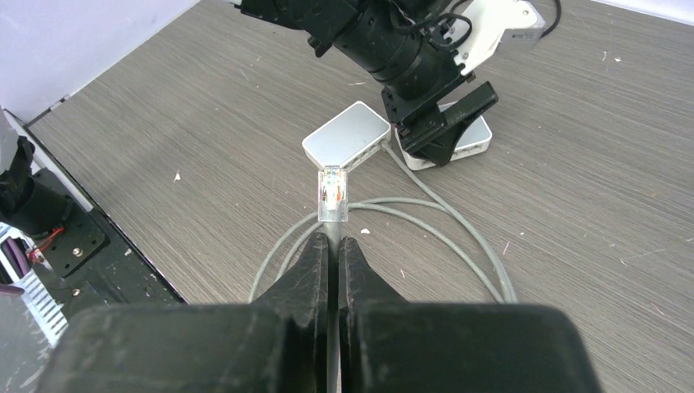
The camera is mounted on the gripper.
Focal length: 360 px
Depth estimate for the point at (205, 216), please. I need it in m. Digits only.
0.455
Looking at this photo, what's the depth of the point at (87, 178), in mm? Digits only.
520
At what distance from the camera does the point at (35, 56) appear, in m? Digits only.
0.619
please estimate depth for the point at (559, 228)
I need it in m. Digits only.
0.378
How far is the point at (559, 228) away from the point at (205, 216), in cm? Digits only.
41.8
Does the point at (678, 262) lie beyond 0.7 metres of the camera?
No.
